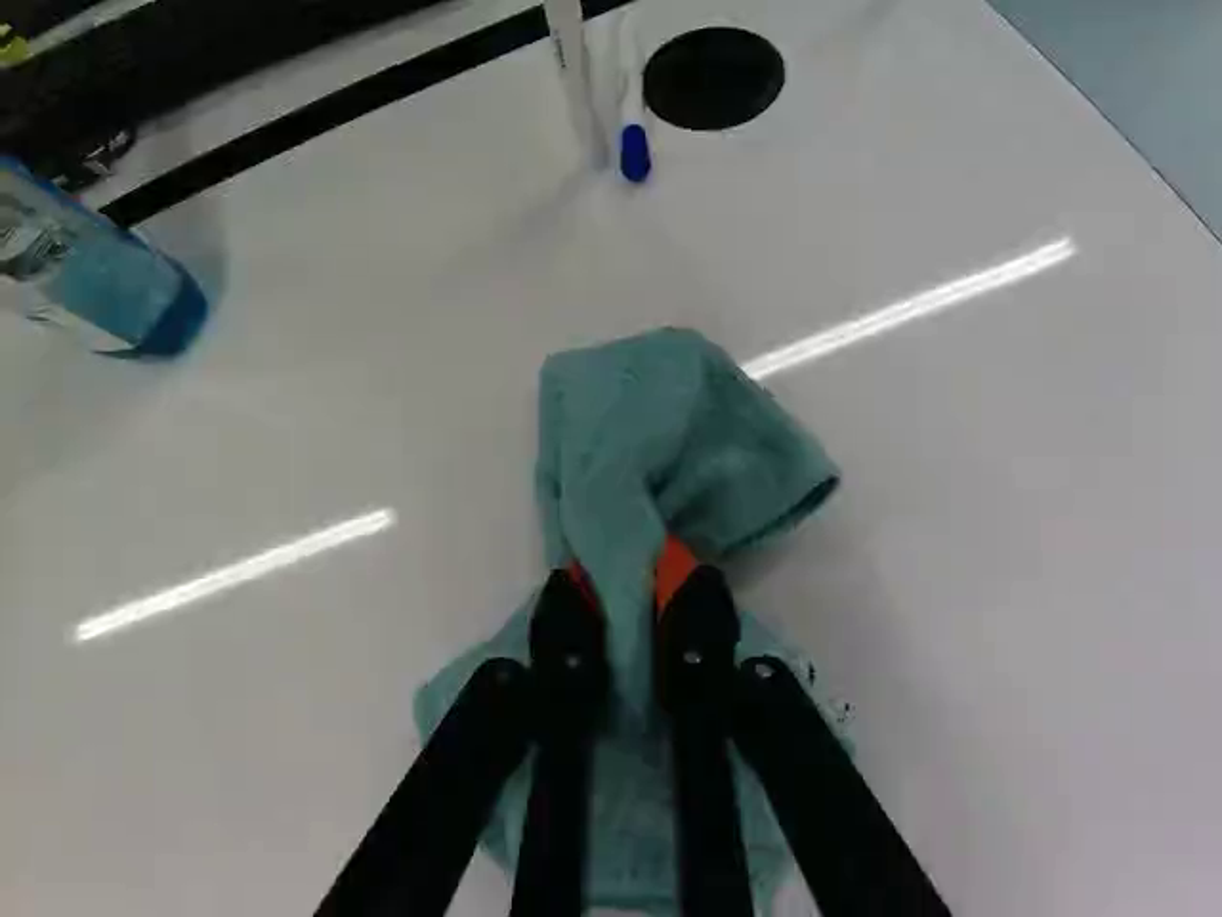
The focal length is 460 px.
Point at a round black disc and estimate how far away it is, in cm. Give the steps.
Location: (711, 81)
Opposite edges: (644, 79), (783, 79)
Size in pixels = 783 - 644 = 139 px
Physical size ≈ 8.8 cm
Depth = focal length * physical size / size in pixels = 460 * 8.8 / 139 = 29.1 cm
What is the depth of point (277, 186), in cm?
30.7
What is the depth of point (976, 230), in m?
0.241
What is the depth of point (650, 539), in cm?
13.2
